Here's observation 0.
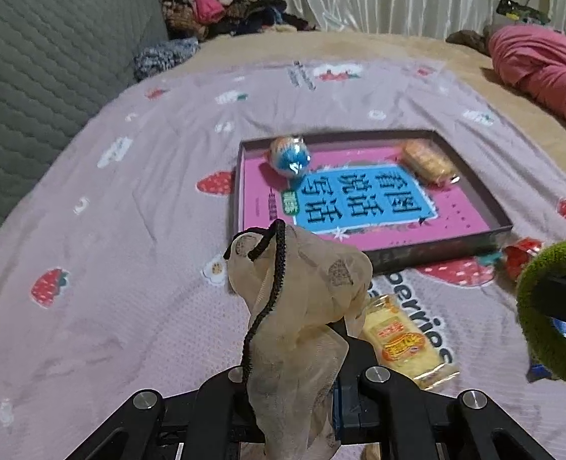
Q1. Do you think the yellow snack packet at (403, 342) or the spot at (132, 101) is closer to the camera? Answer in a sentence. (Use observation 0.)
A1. The yellow snack packet at (403, 342) is closest.

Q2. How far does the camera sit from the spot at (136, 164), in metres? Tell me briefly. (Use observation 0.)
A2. Roughly 0.465 m from the viewpoint.

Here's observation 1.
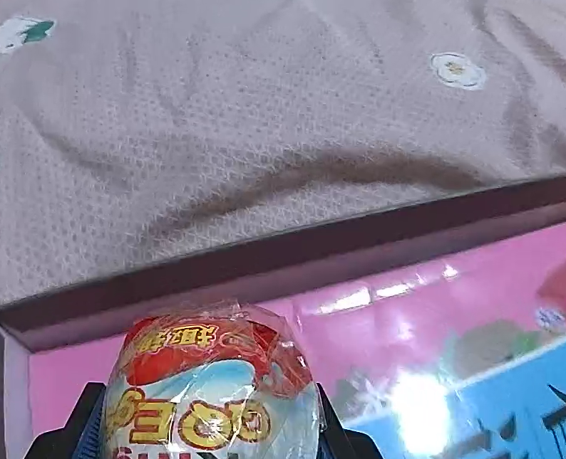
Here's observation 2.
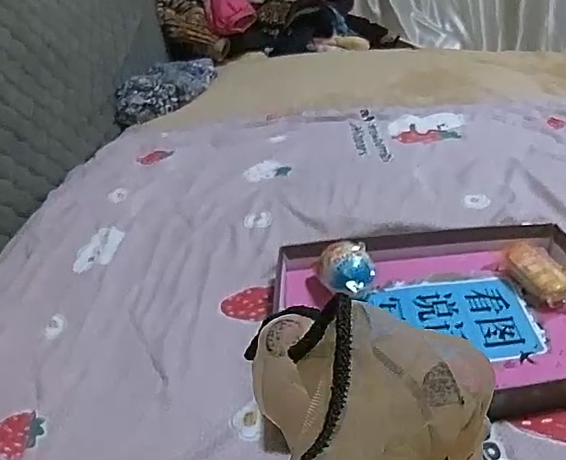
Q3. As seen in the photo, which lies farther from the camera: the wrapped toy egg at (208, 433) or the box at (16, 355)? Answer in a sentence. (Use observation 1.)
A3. The more distant is the box.

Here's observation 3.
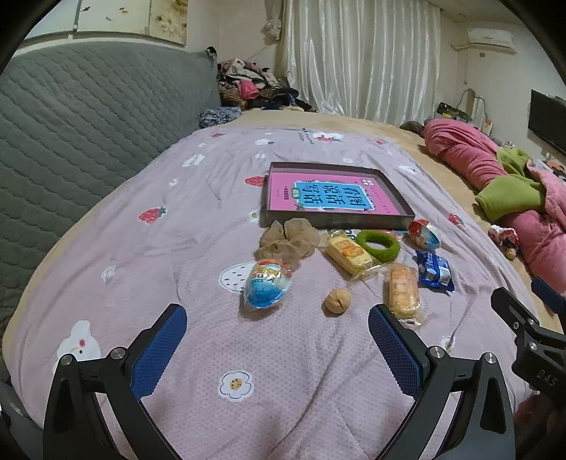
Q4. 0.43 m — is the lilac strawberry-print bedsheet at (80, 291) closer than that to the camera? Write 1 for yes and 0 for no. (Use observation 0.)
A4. 1

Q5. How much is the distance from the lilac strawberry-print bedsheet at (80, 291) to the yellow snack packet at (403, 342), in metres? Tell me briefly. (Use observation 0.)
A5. roughly 0.321 m

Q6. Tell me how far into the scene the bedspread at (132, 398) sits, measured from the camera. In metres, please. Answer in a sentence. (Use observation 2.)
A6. The bedspread at (132, 398) sits about 0.418 m away.

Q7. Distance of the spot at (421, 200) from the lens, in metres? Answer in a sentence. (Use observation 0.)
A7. I'd say 0.361 m.

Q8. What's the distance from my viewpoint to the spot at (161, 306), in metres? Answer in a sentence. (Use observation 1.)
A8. I'd say 0.138 m.

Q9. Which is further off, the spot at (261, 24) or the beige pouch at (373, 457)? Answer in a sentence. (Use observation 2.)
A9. It would be the spot at (261, 24).

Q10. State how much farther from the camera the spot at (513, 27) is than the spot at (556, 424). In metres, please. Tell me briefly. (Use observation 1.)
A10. Approximately 0.144 m.

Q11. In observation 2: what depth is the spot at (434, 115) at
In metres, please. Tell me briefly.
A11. 0.930 m from the camera.

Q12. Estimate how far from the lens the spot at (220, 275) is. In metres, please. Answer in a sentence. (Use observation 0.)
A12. It's 0.304 m away.

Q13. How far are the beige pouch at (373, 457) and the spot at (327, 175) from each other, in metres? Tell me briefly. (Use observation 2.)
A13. Approximately 0.688 m.

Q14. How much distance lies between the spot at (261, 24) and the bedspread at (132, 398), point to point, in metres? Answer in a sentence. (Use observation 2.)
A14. That's roughly 1.667 m.

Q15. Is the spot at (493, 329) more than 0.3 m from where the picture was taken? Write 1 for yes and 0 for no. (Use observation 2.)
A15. 1

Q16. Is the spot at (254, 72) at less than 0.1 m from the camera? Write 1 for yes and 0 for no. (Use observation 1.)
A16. 0

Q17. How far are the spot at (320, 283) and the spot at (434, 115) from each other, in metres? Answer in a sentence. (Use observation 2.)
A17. It comes to 0.538 m.

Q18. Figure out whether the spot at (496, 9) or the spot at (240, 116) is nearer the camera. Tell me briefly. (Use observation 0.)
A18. The spot at (240, 116), by the look of it.

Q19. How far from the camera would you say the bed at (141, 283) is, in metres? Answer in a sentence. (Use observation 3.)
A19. The depth is 0.267 m.

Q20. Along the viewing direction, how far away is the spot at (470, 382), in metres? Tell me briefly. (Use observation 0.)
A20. About 0.191 m from the camera.

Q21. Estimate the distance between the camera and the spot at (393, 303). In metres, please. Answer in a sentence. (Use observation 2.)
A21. Its depth is about 0.486 m.

